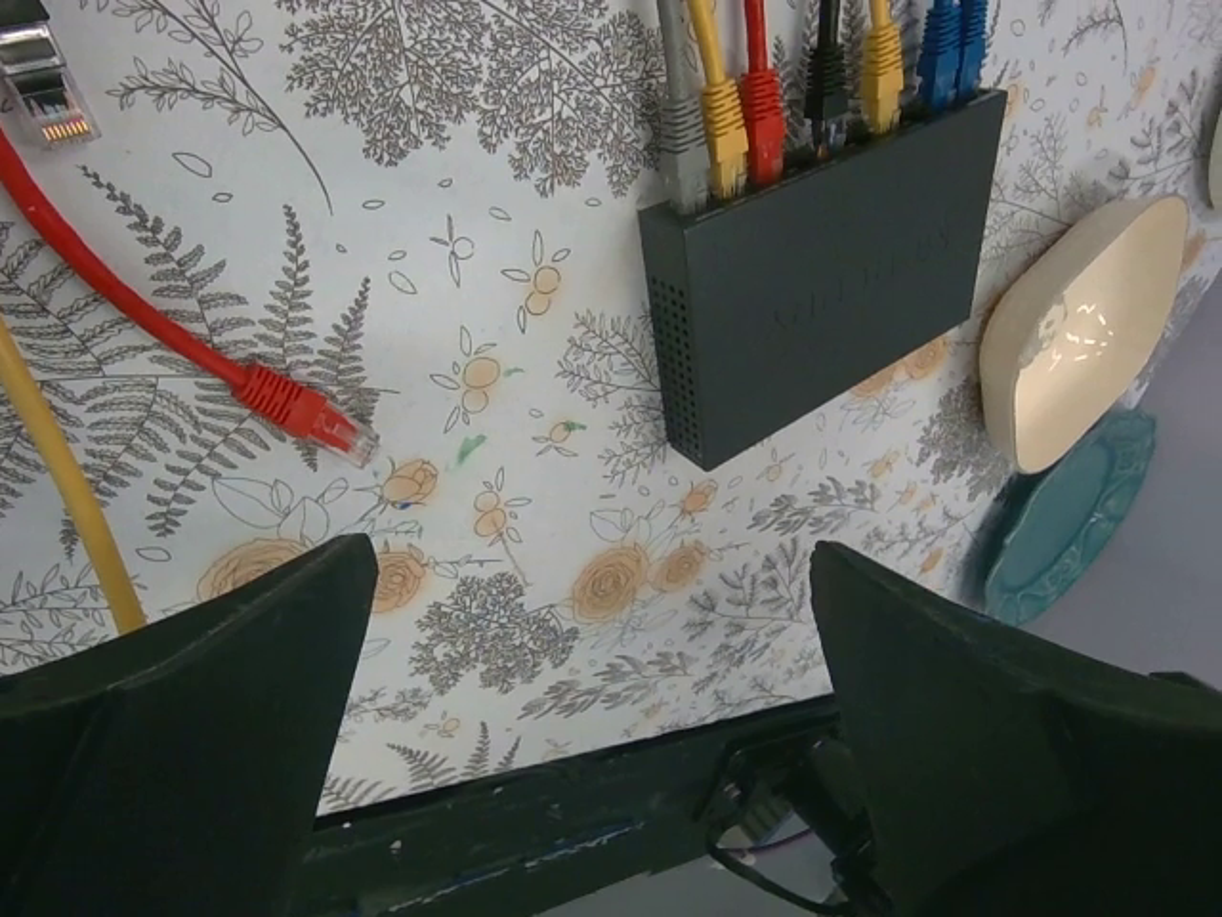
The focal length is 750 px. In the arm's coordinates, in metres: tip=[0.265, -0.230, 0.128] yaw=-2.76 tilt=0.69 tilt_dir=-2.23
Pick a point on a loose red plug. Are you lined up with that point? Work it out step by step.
Loose red plug: at (306, 407)
Going straight down, the gripper lands at: (382, 370)
Error right in the picture ≈ -0.026 m
Error up in the picture ≈ -0.001 m
Picture right, in the arm's axes = (cos(yaw), sin(yaw)) = (cos(-2.76), sin(-2.76)) = (-0.928, -0.372)
Picture up, in the arm's axes = (-sin(yaw), cos(yaw)) = (0.372, -0.928)
Move = error right × picture right + error up × picture up = -0.026 × (-0.928, -0.372) + (-0.001) × (0.372, -0.928) = (0.024, 0.011) m
Goal = tip + move = (0.265, -0.230) + (0.024, 0.011) = (0.289, -0.219) m
Distance to move = √(0.024² + 0.011²) = 0.026 m
Lined up (within 0.02 m)? 0.026 ≥ 0.02, so no
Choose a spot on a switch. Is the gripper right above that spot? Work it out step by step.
Switch: at (825, 279)
Going straight down, the gripper lands at: (382, 370)
Error right in the picture ≈ 0.160 m
Error up in the picture ≈ 0.008 m
Picture right, in the arm's axes = (cos(yaw), sin(yaw)) = (cos(-2.76), sin(-2.76)) = (-0.928, -0.372)
Picture up, in the arm's axes = (-sin(yaw), cos(yaw)) = (0.372, -0.928)
Move = error right × picture right + error up × picture up = 0.160 × (-0.928, -0.372) + 0.008 × (0.372, -0.928) = (-0.146, -0.067) m
Goal = tip + move = (0.265, -0.230) + (-0.146, -0.067) = (0.119, -0.297) m
Distance to move = √((-0.146)² + (-0.067)²) = 0.161 m
Lined up (within 0.02 m)? 0.161 ≥ 0.02, so no
